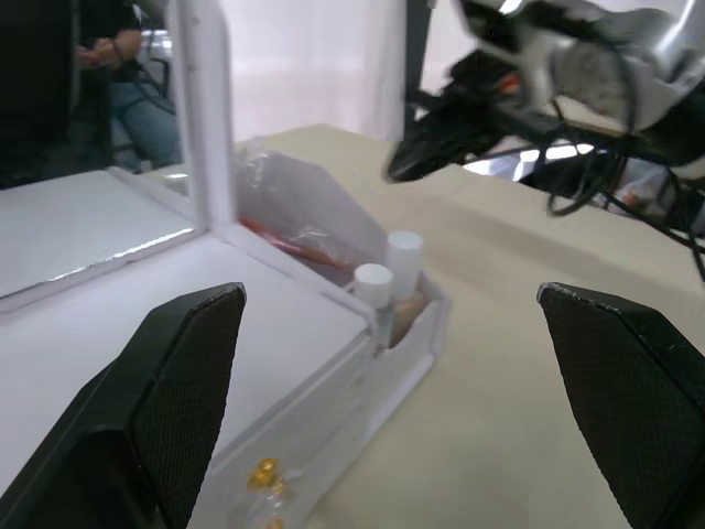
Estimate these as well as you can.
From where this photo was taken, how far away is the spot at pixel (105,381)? 6.1 cm
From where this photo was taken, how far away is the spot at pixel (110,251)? 24.9 cm
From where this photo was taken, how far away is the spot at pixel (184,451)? 6.8 cm
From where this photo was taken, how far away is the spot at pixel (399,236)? 30.1 cm
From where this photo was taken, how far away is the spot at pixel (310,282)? 24.6 cm
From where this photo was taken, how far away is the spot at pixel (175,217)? 27.3 cm
